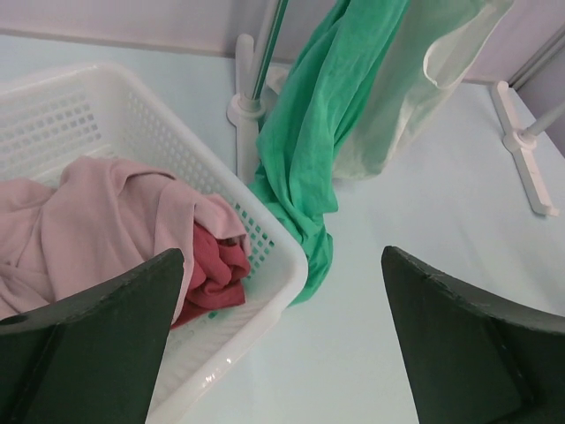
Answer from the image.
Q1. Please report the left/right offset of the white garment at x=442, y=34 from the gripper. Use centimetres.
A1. Right 16.9cm

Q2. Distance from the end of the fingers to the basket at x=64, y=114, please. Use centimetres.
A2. 36.8cm

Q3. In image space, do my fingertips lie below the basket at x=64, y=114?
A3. Yes

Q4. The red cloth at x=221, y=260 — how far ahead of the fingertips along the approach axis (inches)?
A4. 4.1in

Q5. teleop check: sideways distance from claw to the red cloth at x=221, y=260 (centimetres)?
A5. Left 6.2cm

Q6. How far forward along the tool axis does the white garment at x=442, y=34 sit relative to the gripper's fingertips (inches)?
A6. 11.6in

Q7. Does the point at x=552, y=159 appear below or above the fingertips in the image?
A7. Above

